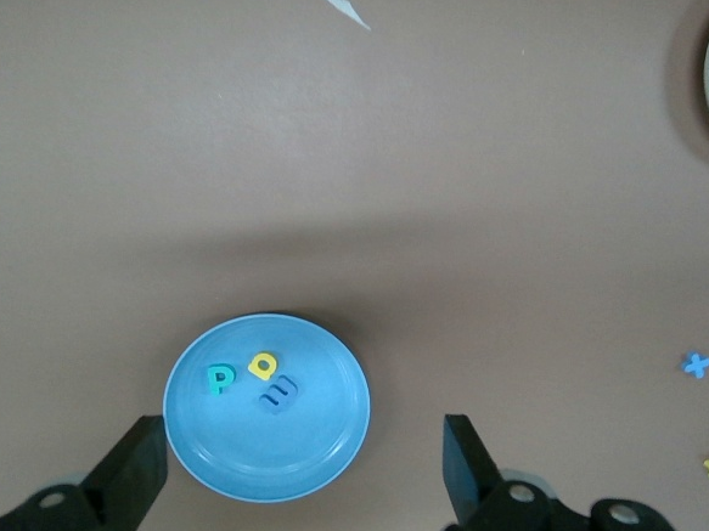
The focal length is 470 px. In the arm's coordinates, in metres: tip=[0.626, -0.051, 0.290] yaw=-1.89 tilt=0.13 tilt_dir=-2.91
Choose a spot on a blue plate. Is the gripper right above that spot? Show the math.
Blue plate: at (268, 433)
Spot straight below the gripper: (304, 252)
Offset right in the image ≈ -0.042 m
Offset up in the image ≈ -0.185 m
Image right, in the arm's axes = (cos(yaw), sin(yaw)) = (cos(-1.89), sin(-1.89)) = (-0.314, -0.949)
Image up, in the arm's axes = (-sin(yaw), cos(yaw)) = (0.949, -0.314)
Move = offset right × image right + offset up × image up = -0.042 × (-0.314, -0.949) + (-0.185) × (0.949, -0.314) = (-0.162, 0.098) m
Goal = tip + move = (0.626, -0.051) + (-0.162, 0.098) = (0.464, 0.047) m
Distance to move = √((-0.162)² + 0.098²) = 0.189 m
Lined up (within 0.02 m)? 0.189 ≥ 0.02, so no
